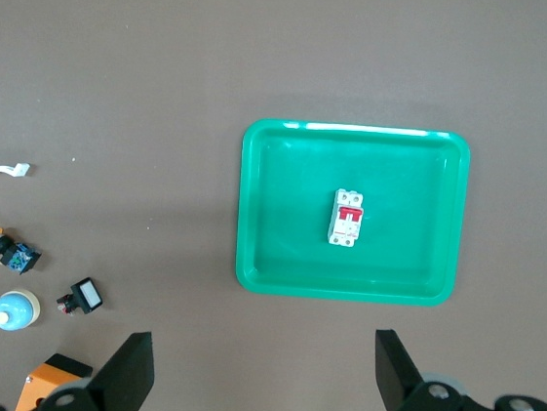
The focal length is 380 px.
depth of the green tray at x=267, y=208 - 59 cm
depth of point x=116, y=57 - 58 cm
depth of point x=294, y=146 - 58 cm
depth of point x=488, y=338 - 59 cm
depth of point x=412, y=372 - 11 cm
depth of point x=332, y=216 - 57 cm
